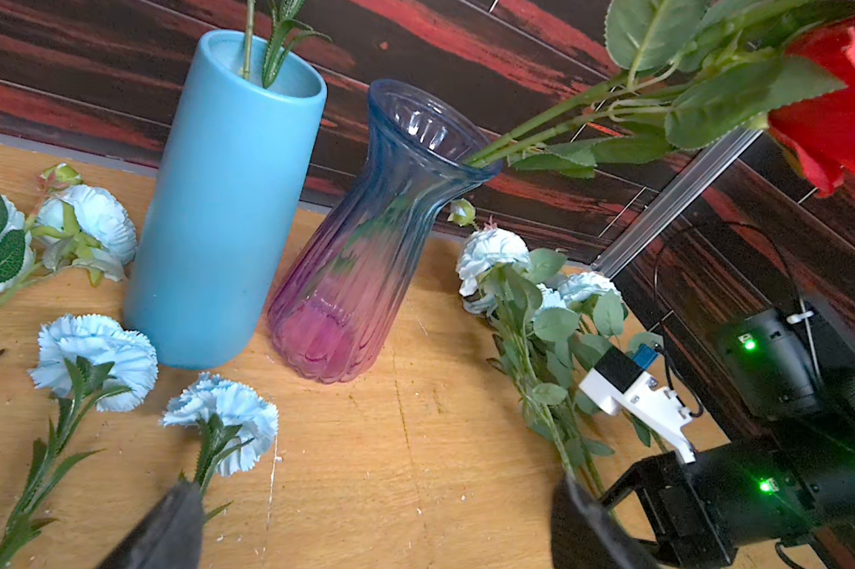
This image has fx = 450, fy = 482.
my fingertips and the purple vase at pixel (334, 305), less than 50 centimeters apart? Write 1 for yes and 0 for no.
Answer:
1
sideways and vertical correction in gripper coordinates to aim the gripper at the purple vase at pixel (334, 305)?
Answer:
Move the gripper 0.9 inches left and 4.1 inches down.
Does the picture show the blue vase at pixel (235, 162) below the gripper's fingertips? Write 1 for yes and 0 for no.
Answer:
0.
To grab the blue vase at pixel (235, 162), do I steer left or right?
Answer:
The answer is left.
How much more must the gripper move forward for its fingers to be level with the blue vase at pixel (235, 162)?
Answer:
6.9 inches forward.
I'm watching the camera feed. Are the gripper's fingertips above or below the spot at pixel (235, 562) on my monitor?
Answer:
The gripper's fingertips appear above the spot at pixel (235, 562) in the photo.
